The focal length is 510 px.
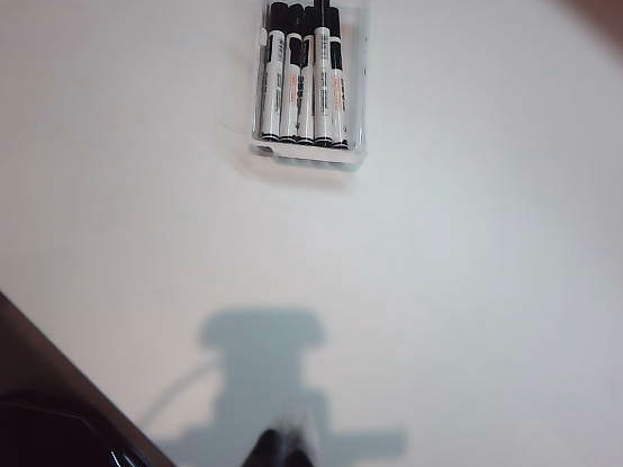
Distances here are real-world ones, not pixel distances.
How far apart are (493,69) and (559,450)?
36.0cm

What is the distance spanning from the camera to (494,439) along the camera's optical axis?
1.371 ft

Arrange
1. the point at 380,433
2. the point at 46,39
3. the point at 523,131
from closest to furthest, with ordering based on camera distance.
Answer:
the point at 380,433 → the point at 46,39 → the point at 523,131

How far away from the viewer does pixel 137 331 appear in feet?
1.31

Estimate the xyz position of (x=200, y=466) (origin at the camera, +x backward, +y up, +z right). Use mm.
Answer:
(-382, -172, -82)

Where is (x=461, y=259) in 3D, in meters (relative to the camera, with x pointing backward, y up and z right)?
(-0.455, -0.023, 0.135)

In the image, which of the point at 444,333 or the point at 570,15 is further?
the point at 570,15

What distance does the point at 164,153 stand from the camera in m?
0.44

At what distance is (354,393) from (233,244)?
0.16 metres

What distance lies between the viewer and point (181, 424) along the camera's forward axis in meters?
0.39

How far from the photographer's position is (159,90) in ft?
1.49

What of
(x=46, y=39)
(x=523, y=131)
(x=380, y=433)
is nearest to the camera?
(x=380, y=433)

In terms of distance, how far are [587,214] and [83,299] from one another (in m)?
0.45

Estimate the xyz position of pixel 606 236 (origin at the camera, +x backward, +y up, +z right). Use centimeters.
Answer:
(-48.2, -0.3, 28.2)

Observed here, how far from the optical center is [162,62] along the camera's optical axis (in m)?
0.46

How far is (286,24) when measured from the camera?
467 millimetres

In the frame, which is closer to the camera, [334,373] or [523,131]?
[334,373]

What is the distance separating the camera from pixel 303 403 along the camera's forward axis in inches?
15.88

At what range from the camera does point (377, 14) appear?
51.0 centimetres

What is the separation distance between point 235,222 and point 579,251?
320mm

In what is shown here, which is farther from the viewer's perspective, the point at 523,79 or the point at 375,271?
the point at 523,79

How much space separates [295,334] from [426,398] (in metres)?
0.12

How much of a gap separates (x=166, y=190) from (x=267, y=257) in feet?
0.33
